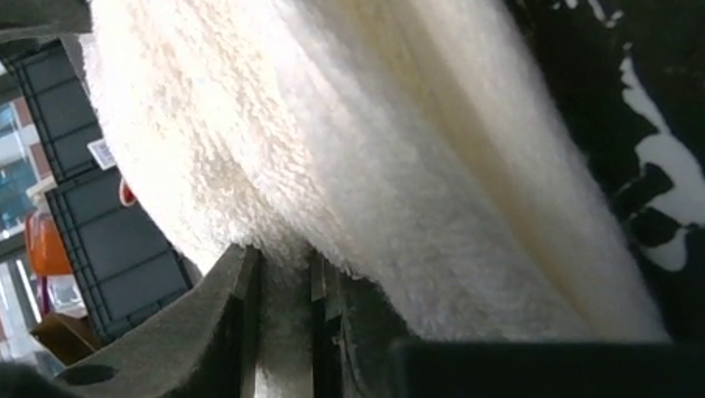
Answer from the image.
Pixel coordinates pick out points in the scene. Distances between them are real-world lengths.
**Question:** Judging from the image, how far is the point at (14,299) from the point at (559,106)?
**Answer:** 3170 millimeters

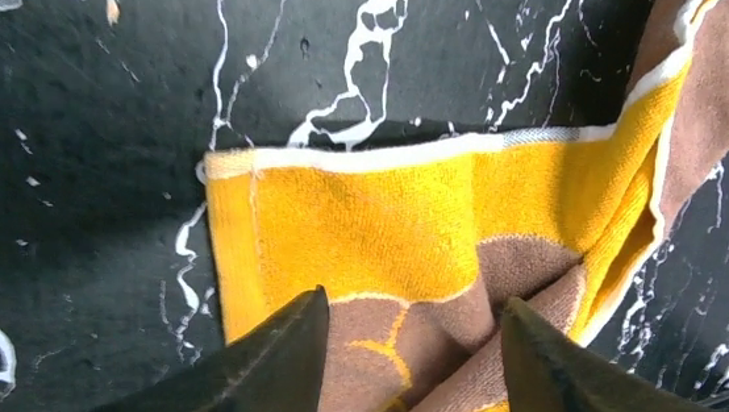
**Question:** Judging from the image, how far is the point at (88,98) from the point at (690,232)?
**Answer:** 308 millimeters

